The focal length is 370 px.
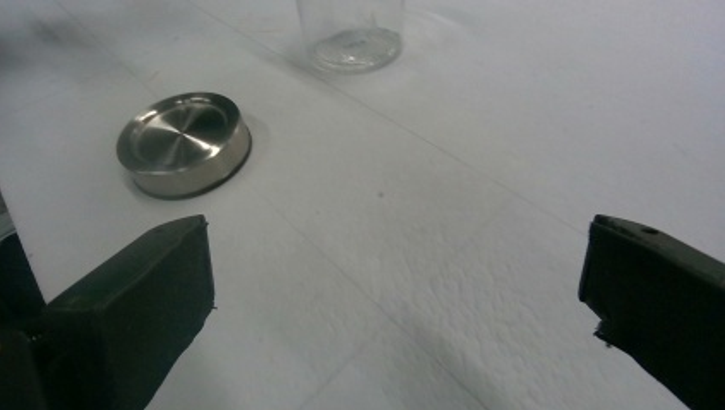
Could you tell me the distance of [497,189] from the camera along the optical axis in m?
0.197

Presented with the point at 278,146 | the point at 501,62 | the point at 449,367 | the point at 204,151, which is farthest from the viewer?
the point at 501,62

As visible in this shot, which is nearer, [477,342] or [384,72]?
[477,342]

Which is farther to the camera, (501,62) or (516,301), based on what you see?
(501,62)

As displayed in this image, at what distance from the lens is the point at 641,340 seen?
0.235 feet

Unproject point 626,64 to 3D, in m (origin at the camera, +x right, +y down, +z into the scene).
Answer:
(0.182, -0.097, 0.256)

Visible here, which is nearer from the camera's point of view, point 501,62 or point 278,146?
point 278,146

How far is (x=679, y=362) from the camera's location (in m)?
0.066

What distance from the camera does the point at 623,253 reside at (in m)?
0.075

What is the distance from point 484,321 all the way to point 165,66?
0.976ft

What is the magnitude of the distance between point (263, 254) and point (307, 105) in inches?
4.55

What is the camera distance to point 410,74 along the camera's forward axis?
0.266 m

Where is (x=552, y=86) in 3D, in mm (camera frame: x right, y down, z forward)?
(126, -78, 246)

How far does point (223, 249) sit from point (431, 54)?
20.5 centimetres

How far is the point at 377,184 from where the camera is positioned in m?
0.205

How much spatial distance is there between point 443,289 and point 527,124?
123 millimetres

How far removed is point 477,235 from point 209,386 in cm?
13.4

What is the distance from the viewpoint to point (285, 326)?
0.159 meters

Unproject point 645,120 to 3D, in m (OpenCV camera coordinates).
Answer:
(0.168, -0.050, 0.220)

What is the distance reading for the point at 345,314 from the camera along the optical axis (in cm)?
16.1

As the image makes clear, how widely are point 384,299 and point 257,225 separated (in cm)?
7.7

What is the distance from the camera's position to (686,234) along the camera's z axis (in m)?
0.172

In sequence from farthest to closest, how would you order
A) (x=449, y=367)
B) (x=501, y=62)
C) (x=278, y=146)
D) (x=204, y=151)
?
(x=501, y=62), (x=278, y=146), (x=204, y=151), (x=449, y=367)
